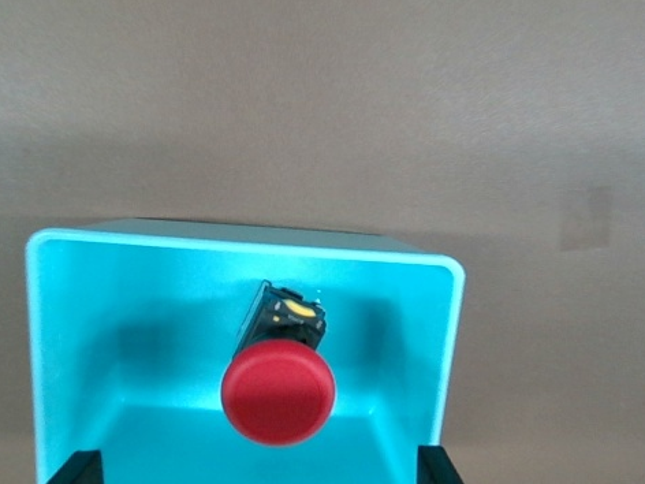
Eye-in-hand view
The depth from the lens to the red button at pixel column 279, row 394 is 0.173 m.
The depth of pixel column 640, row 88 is 0.244 m.
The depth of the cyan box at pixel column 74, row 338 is 0.198 m.
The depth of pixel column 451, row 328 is 0.184 m.
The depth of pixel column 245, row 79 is 0.228 m.
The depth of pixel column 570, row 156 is 0.247 m.
